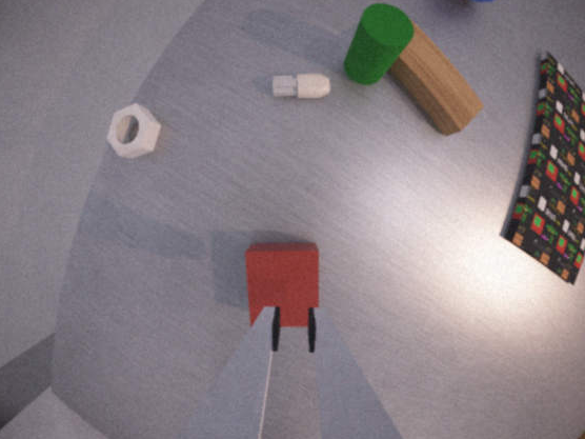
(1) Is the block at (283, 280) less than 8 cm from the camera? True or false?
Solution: false
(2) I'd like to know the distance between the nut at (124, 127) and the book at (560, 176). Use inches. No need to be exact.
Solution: 14 in
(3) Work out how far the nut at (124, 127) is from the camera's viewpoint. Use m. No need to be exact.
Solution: 0.16 m
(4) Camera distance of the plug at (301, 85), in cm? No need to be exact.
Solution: 15 cm
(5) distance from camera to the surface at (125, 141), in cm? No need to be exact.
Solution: 16 cm
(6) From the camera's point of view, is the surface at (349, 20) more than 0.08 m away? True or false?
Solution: true
